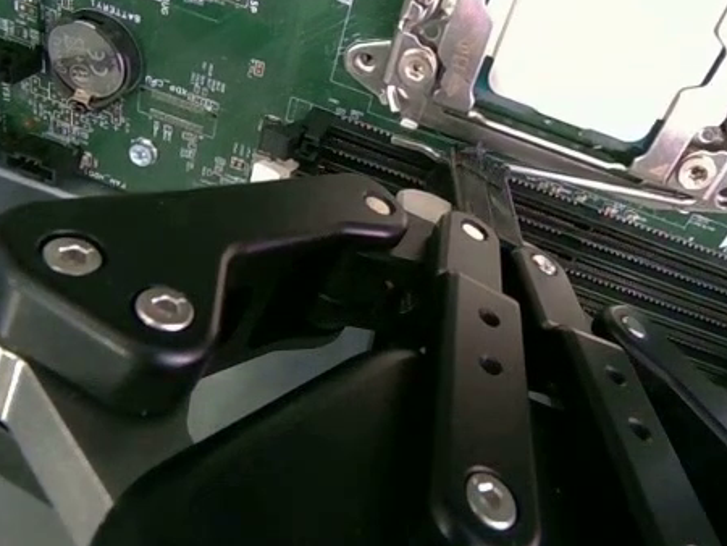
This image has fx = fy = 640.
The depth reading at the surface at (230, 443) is 69 mm.
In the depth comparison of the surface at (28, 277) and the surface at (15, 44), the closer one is the surface at (28, 277).
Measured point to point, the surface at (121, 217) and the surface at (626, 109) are 106 mm apart.
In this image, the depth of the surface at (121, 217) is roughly 86 mm.
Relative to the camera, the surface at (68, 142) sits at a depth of 185 mm.
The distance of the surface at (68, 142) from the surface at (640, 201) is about 156 mm.
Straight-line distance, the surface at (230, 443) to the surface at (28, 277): 28 mm.
